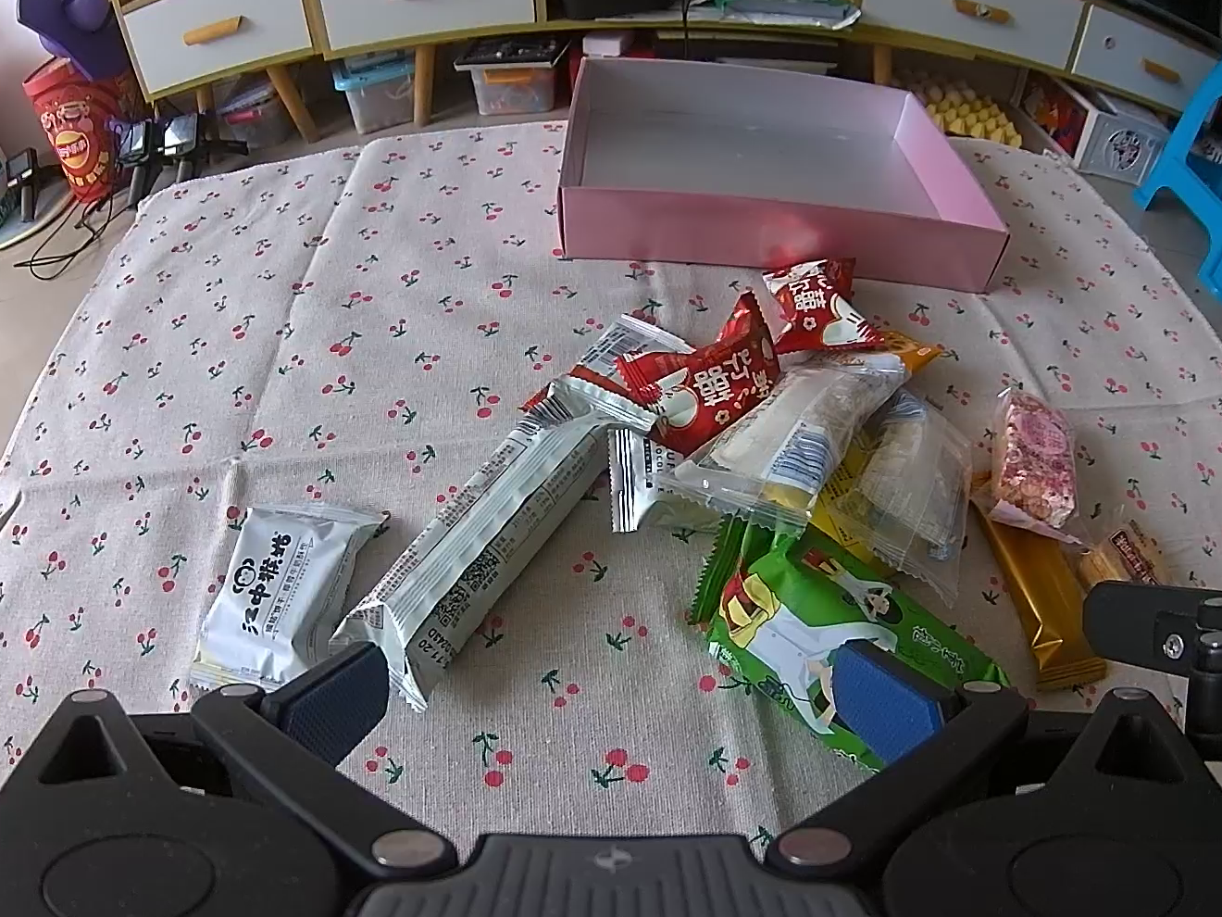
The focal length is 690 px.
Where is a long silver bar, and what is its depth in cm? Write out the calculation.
Position in the image: (492, 529)
Edges: (444, 512), (522, 571)
Apparent span = √((522 − 444)² + (571 − 512)²) = 98 px
Real span ≈ 3.4 cm
Depth = focal length × real span ÷ apparent span = 690 × 3.4 ÷ 98 = 23.9 cm
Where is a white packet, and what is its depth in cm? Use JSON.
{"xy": [283, 584], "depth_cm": 23.2}
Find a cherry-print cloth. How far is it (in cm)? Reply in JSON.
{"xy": [265, 339], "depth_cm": 33.1}
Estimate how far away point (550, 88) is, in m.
1.075
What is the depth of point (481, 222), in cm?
37.9
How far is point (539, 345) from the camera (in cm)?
31.5
